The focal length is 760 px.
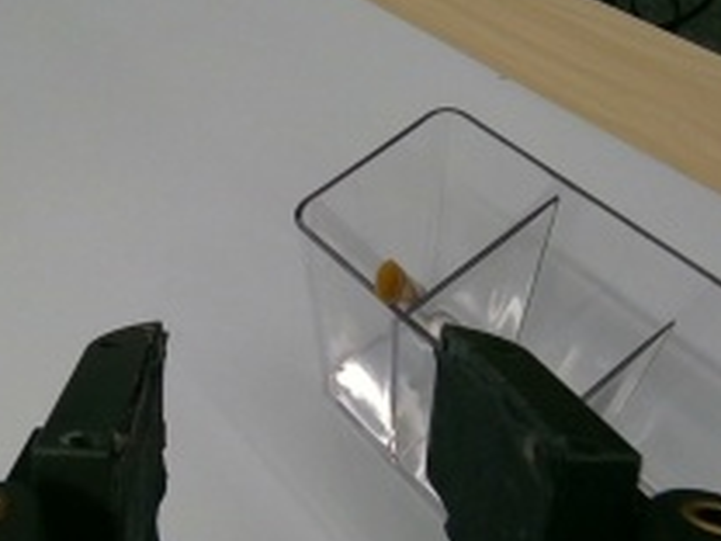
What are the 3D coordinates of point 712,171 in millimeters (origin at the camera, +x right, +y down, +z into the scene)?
(156, -44, 377)

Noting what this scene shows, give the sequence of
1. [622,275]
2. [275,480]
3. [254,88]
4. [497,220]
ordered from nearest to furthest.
[622,275]
[497,220]
[275,480]
[254,88]

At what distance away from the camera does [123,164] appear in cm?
36.7

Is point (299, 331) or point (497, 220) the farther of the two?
point (299, 331)

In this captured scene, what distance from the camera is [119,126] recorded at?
0.382m

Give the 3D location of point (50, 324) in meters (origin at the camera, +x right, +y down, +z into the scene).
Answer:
(-0.136, 0.023, 0.312)

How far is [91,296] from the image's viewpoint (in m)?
0.320

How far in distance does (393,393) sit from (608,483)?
15.9 centimetres

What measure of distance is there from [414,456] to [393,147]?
4.28 inches

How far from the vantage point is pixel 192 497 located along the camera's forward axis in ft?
0.871

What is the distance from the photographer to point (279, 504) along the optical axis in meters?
0.264

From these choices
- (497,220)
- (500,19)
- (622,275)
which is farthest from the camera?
(500,19)

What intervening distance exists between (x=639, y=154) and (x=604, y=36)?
0.109 m

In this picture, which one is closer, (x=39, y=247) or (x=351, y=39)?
(x=39, y=247)

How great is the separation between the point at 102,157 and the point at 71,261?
6.5 centimetres

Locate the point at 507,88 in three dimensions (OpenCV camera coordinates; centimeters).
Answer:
(6.8, -8.6, 38.4)

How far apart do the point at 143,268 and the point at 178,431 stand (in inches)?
3.27

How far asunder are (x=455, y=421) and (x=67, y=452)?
0.047 metres

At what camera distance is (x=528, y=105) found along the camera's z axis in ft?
1.234

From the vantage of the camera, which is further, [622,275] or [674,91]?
[674,91]

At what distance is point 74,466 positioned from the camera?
0.066 meters

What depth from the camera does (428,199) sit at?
243mm

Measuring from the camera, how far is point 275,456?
0.901ft
